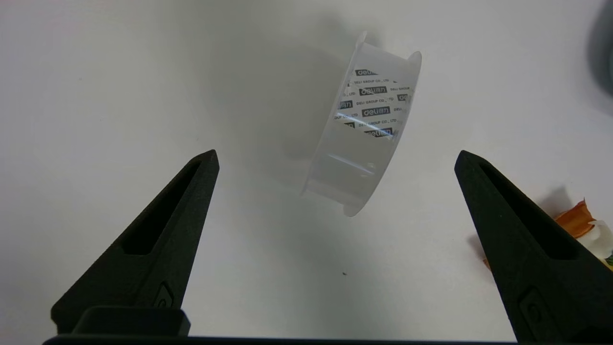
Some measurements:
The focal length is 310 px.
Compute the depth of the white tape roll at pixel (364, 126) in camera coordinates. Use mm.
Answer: 148 mm
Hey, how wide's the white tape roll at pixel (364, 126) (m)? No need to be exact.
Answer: 0.04 m
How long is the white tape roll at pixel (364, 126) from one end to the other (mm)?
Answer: 84 mm
